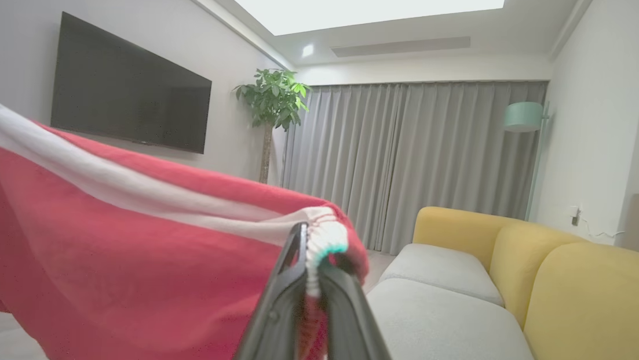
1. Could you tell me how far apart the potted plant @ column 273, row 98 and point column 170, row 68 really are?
1.09 metres
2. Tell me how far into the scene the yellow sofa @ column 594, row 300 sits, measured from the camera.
0.64 metres
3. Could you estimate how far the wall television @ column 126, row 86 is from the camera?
2.14 metres
